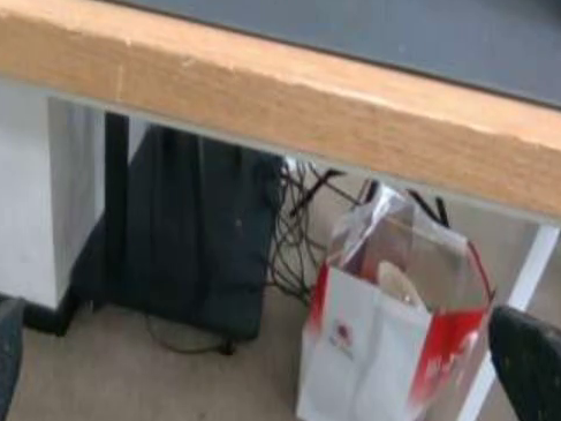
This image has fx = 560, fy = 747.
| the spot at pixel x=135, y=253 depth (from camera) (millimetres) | 1319 |
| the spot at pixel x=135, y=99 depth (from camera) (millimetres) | 232 |
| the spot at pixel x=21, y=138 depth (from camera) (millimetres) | 1019 |
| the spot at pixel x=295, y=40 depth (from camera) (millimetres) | 252 |
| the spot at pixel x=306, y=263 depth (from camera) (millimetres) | 1546 |
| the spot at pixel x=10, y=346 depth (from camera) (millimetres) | 100 |
